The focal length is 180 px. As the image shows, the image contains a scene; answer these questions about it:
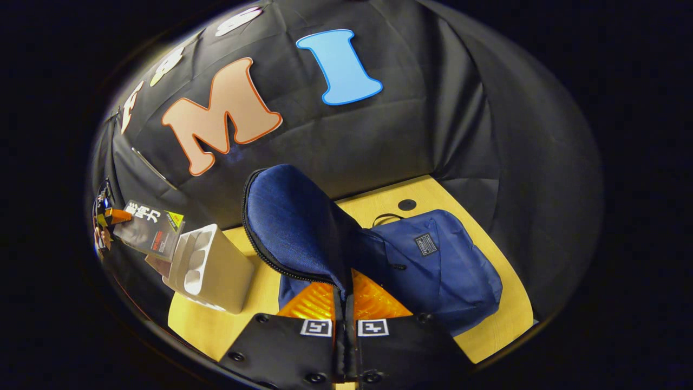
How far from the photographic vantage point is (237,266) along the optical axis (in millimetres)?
349

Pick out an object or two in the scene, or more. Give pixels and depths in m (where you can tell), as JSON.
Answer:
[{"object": "dark-covered book", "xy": [147, 229]}, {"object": "bookshelf", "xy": [214, 268], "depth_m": 0.267}, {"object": "yellow wooden table", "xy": [500, 319]}, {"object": "blue schoolbag", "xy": [441, 262], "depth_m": 0.249}]

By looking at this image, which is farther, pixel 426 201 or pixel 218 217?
pixel 218 217

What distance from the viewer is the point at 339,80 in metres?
0.319

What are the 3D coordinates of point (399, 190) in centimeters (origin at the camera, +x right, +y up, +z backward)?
(16.5, 3.4, -52.3)

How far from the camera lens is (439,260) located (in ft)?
0.831

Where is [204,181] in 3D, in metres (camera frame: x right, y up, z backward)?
(-0.468, 0.068, -0.426)

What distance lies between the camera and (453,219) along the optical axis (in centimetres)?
29.6

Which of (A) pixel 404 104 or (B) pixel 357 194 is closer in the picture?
(A) pixel 404 104

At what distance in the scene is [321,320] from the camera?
6.4cm

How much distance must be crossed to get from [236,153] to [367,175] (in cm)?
38.9

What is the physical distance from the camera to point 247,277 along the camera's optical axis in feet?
1.197

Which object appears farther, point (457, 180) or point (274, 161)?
point (457, 180)

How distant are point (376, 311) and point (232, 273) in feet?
1.324

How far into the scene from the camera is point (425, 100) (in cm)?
36.4

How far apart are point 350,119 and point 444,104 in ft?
0.945

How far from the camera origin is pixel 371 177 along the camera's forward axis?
512 mm

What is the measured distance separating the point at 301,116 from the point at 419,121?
31.3 centimetres
